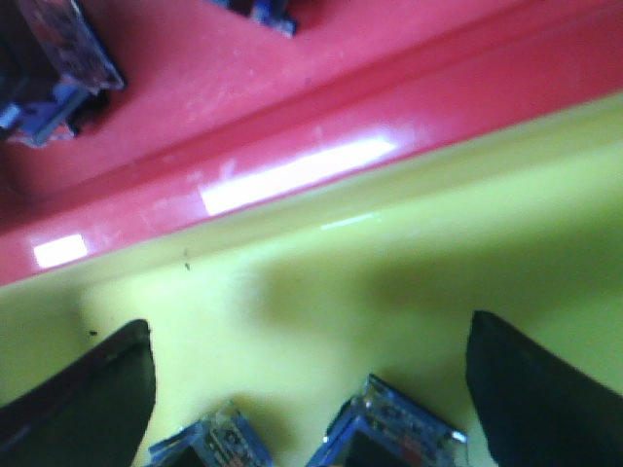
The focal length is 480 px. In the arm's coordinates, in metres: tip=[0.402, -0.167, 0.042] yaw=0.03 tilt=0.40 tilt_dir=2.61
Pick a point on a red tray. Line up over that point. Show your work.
Red tray: pixel (237, 116)
Where the gripper would land: (348, 319)
Gap right in the picture ≈ -0.030 m
Gap up in the picture ≈ 0.059 m
Picture right, in the arm's axes = (cos(yaw), sin(yaw)) = (cos(0.03), sin(0.03)) = (1.000, 0.030)
Picture up, in the arm's axes = (-sin(yaw), cos(yaw)) = (-0.030, 1.000)
Move = gap right × picture right + gap up × picture up = -0.030 × (1.000, 0.030) + 0.059 × (-0.030, 1.000) = (-0.032, 0.058) m
Goal = tip + move = (0.402, -0.167) + (-0.032, 0.058) = (0.370, -0.109) m
Distance to move = √((-0.032)² + 0.058²) = 0.066 m
Lined up to begin with (within 0.02 m)? 0.066 ≥ 0.02, so no
